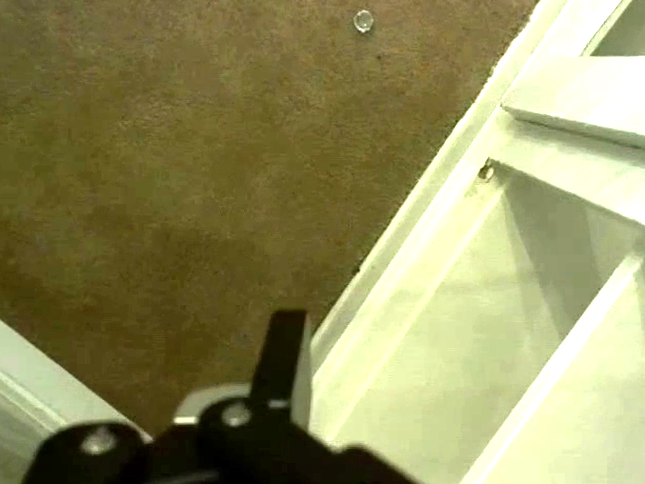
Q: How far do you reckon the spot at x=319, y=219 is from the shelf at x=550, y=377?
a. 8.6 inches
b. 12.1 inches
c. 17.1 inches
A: c.
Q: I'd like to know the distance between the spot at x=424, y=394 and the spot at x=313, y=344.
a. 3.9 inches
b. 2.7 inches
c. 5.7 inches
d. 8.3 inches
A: c.
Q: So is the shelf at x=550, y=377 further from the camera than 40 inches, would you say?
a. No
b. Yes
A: a.
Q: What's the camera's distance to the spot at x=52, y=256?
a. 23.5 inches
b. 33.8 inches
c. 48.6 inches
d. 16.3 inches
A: b.
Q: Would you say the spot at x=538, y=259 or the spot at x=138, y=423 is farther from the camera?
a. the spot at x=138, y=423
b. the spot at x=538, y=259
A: a.
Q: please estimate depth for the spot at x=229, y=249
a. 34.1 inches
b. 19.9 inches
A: a.
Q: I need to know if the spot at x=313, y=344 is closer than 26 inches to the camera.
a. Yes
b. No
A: b.
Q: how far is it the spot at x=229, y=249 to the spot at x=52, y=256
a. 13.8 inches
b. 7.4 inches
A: b.
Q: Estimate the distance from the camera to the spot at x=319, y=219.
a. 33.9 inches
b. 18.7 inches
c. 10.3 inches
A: a.
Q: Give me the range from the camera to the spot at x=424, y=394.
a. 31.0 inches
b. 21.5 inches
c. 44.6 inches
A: a.
